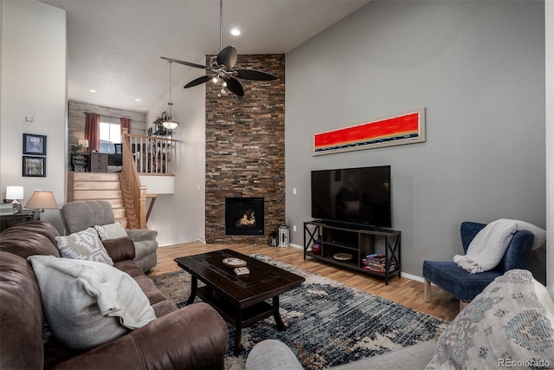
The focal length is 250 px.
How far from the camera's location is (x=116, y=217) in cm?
522

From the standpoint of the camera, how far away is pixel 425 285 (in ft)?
8.59

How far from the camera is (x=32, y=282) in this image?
101cm

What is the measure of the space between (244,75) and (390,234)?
8.65 feet

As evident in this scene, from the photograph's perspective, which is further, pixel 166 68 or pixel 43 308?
pixel 166 68

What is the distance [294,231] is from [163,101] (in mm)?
6033

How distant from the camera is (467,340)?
75 centimetres

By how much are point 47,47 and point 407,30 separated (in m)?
4.99

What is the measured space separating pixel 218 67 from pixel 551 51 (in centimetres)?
272

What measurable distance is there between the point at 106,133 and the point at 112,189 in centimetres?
449

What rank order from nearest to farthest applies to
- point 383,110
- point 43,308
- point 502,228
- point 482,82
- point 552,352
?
point 552,352 → point 43,308 → point 502,228 → point 482,82 → point 383,110

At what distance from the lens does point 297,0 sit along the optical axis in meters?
3.65

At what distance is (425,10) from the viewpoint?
123 inches

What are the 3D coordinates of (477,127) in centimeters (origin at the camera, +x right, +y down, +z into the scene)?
(215, -61, 270)

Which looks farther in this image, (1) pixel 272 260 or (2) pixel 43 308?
(1) pixel 272 260

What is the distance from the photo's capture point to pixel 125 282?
48.7 inches

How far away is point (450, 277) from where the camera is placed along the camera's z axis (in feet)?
7.34

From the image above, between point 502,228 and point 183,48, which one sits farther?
point 183,48

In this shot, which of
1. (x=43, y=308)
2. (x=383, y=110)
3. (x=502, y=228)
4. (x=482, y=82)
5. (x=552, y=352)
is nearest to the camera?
(x=552, y=352)

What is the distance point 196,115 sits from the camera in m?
5.65

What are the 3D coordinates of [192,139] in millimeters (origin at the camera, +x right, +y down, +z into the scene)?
(-1938, -1033, 5789)

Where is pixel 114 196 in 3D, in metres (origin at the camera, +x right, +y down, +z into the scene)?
(-3.64, 0.25, 5.65)

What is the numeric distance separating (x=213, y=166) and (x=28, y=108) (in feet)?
9.17
